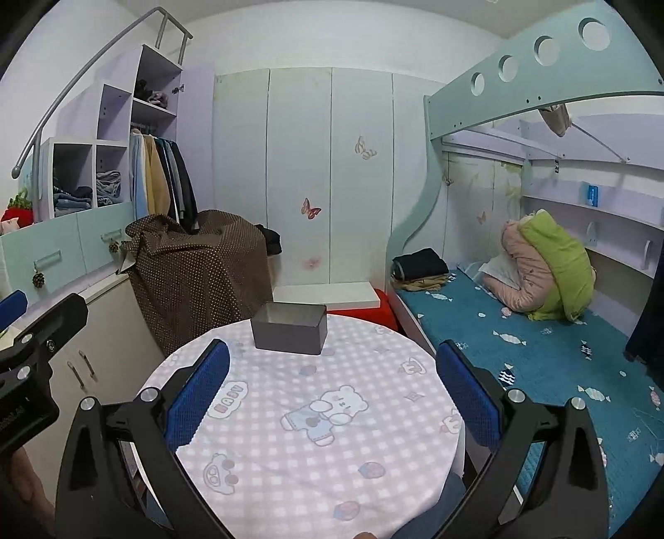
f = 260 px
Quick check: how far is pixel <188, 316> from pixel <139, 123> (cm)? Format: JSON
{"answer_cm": 123.4}
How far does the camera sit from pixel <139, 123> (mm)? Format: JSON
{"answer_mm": 1030}
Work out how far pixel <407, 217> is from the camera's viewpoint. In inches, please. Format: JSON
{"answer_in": 62.5}
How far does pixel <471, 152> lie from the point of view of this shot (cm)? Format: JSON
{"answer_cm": 144.4}
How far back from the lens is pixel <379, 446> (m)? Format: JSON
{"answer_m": 0.280}
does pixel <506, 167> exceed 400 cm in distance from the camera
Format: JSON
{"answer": false}
